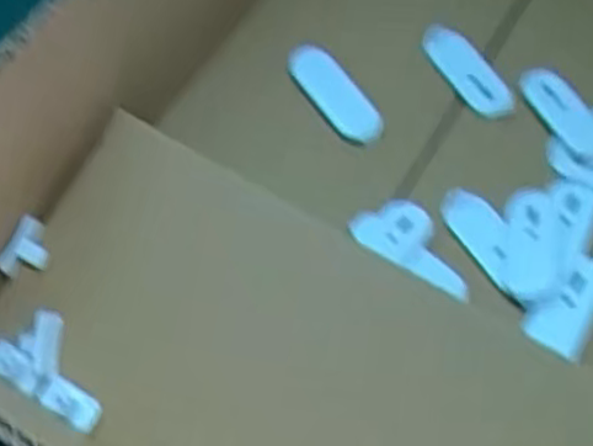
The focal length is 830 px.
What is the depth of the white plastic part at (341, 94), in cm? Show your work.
Edge pixels: (296, 48), (373, 140)
Actual span ≈ 5.0 cm
Apparent span = √((373 − 296)² + (140 − 48)²) = 120 px
Distance from the camera = focal length × actual span ÷ apparent span = 830 × 5.0 ÷ 120 = 34.6 cm
